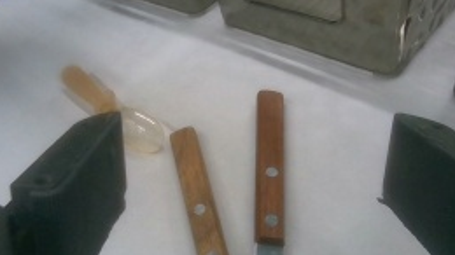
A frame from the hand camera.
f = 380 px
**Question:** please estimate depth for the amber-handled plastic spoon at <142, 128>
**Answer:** The camera is 0.25m from the amber-handled plastic spoon at <142, 128>.

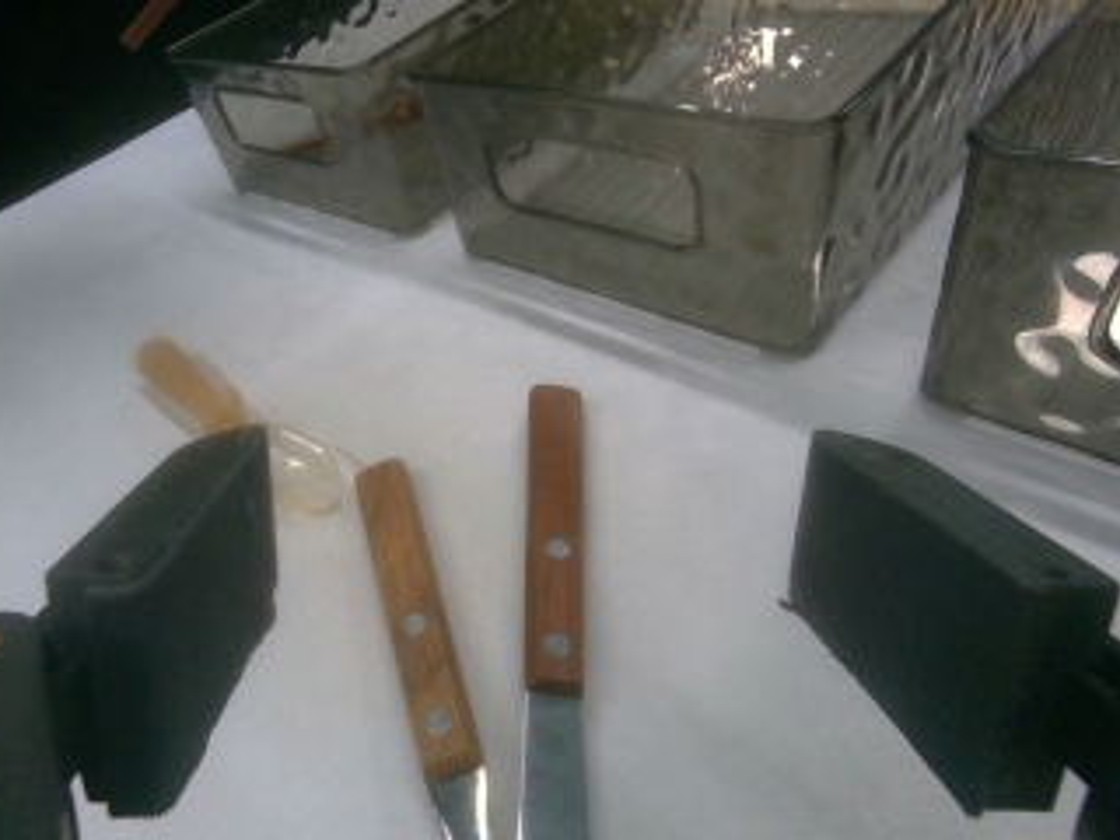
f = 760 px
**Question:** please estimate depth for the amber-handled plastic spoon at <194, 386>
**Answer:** The camera is 0.29m from the amber-handled plastic spoon at <194, 386>.

